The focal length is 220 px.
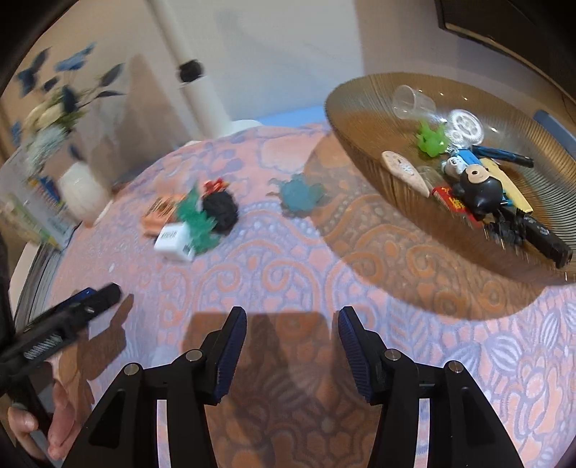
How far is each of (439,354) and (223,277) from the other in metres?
0.152

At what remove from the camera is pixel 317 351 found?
0.379 feet

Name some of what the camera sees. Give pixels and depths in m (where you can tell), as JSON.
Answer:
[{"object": "desk", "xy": [360, 259], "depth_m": 0.139}, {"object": "white cube", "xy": [174, 241], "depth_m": 0.158}, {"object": "teal rubbery toy", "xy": [300, 196], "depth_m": 0.165}, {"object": "dark green toy", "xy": [196, 223], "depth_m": 0.159}, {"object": "bright green toy", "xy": [430, 138], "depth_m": 0.171}, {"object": "ribbed amber glass bowl", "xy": [360, 151]}]

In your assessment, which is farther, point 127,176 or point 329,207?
point 127,176

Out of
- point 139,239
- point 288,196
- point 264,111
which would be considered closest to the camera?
point 288,196

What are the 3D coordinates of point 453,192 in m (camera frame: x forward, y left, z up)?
(0.132, -0.126, 0.048)

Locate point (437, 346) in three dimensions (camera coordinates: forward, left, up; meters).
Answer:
(0.097, -0.082, -0.051)

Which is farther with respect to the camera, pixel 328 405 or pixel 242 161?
pixel 242 161

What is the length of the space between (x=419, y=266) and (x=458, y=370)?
8.0 centimetres

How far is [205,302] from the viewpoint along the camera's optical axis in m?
0.150

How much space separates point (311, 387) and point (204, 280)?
4.28 inches

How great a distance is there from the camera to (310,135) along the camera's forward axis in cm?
22.9

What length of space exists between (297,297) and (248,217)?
0.281ft

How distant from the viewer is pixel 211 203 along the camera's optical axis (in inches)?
6.60

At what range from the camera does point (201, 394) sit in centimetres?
6.1

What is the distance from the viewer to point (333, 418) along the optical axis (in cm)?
9.2

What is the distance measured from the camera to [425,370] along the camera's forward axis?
2.56 inches

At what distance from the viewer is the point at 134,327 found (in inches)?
5.96
